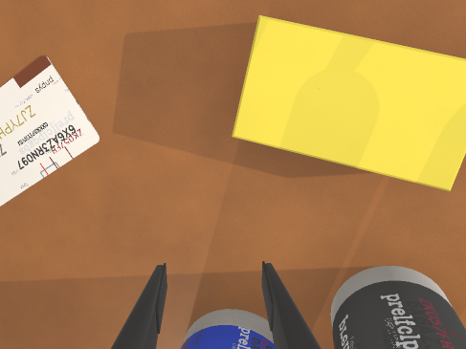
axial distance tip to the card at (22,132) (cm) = 11
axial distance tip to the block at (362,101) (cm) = 4
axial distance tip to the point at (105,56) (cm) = 10
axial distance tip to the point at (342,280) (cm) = 6
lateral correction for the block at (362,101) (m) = 0.06 right
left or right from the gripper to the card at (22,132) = left
